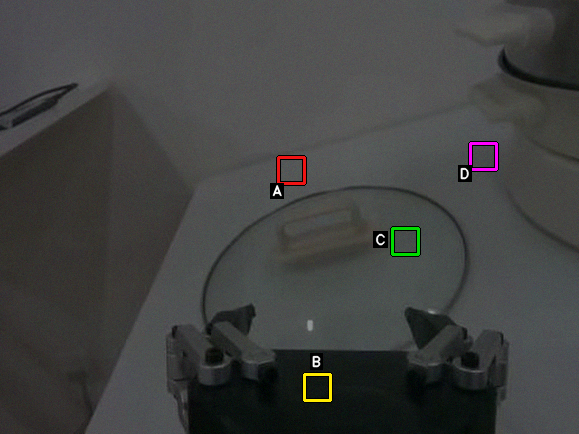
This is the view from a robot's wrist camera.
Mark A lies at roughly 24.7 inches from the camera.
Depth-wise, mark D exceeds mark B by 13.6 inches.
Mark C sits 15.8 inches from the camera.
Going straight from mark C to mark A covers 10.8 inches.
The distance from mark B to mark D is 17.5 inches.
